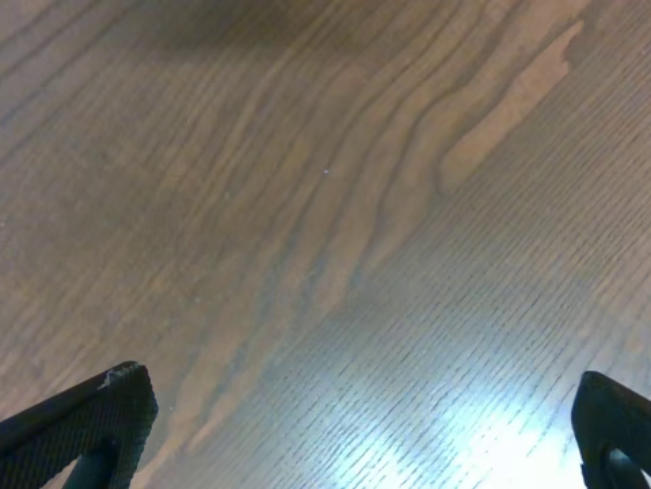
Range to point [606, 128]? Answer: 0.247m
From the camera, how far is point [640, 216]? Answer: 0.251m
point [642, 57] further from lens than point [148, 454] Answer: no
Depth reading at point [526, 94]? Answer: 0.249m
